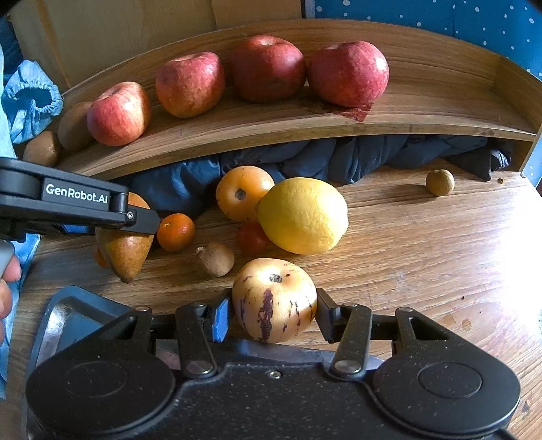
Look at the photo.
**Question:** Let me know the depth of the surface at (267, 233). Report lengths in meters.
**Answer:** 0.172 m

**Question:** The purple-streaked pale fruit or the surface at (141, 280): which one is nearer the camera?
**Answer:** The purple-streaked pale fruit

**Question:** Say how far the surface at (229, 71) is from the surface at (241, 216). Report lengths in meters.
**Answer:** 0.128 m

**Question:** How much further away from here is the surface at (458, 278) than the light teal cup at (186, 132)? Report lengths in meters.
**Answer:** Not in the image

